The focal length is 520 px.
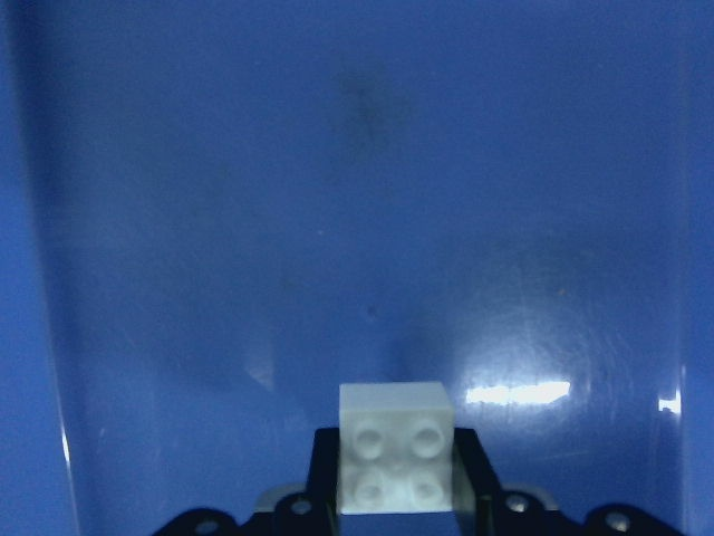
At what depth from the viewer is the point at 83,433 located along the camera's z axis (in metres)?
0.180

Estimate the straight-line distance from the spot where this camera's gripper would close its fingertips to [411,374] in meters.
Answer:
0.030

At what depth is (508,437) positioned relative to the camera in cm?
18.6

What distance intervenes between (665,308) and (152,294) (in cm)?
17.8

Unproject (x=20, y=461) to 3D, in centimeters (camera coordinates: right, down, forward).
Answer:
(-10.9, 6.1, 16.5)

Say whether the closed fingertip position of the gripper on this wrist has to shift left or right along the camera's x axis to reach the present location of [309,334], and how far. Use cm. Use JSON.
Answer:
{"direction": "left", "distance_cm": 3.0}

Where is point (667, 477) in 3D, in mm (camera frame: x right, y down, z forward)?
(113, 76, 189)

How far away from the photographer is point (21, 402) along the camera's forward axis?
0.545 feet

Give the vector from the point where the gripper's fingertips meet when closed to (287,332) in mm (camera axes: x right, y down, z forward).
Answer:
(-37, -36, 18)

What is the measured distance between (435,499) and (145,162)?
0.139 meters

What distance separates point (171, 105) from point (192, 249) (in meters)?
0.047

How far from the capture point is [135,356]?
0.178 metres

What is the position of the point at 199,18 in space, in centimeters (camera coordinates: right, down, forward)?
(-5.2, -8.1, 16.7)

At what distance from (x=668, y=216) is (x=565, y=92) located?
0.056 m

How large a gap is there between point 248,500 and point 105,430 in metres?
0.056

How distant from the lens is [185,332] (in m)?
0.178

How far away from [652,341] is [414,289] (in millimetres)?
87

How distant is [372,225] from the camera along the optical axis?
17.5cm

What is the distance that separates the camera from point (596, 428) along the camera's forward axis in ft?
0.612

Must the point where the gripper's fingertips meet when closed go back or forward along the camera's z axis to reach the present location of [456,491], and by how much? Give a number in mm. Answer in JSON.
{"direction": "back", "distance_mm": 18}

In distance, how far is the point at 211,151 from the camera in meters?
0.171

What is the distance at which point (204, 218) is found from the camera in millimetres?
173
